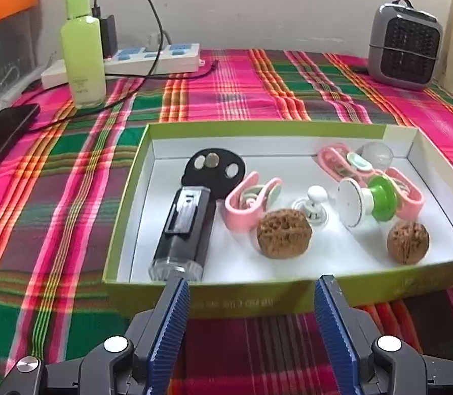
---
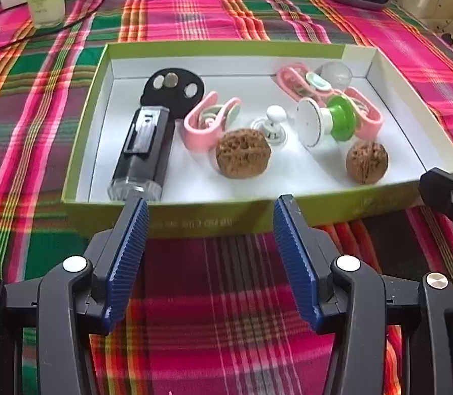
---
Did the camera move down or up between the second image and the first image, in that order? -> Up.
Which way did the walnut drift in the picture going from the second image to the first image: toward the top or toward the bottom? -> Toward the bottom.
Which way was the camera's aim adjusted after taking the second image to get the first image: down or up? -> Up.
